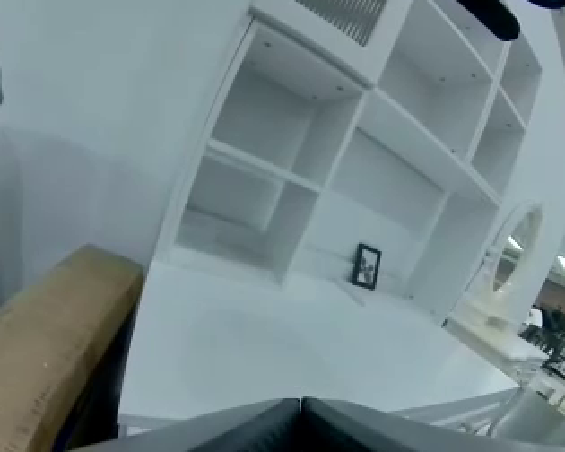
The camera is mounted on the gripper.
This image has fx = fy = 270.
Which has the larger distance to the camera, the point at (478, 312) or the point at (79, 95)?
point at (478, 312)

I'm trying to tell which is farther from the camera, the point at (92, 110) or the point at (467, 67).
point at (467, 67)

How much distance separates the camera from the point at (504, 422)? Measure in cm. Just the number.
179.0

